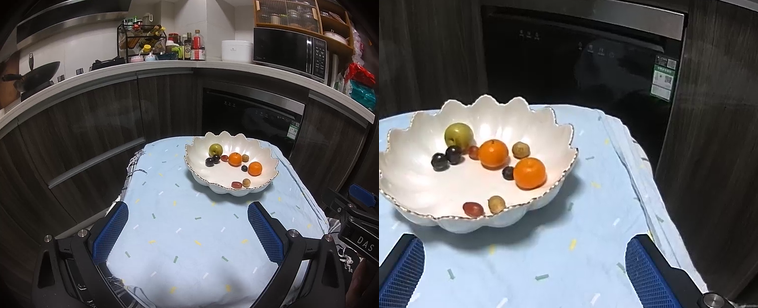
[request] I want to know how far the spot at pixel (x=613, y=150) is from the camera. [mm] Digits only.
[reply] 504
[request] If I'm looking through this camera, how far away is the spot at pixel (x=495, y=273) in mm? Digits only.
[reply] 311
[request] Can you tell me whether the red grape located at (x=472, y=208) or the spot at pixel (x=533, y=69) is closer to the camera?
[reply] red grape located at (x=472, y=208)
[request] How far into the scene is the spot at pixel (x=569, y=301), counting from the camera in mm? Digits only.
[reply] 288
